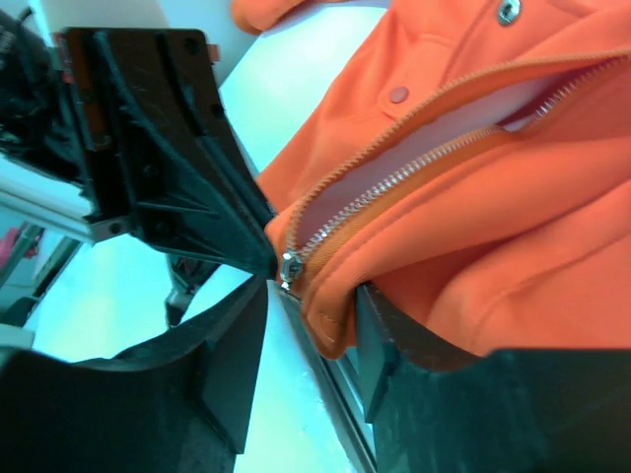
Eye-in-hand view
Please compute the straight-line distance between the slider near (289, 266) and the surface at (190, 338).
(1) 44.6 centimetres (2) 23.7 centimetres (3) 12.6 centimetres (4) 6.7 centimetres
4
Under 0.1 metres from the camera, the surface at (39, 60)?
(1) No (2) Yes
1
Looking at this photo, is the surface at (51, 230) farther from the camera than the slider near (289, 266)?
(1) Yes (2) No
1
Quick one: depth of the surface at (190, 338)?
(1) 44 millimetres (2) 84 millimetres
2
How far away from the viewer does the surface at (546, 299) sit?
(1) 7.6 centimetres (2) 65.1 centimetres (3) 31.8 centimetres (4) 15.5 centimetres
4
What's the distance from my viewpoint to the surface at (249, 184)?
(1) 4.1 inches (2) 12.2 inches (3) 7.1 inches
3
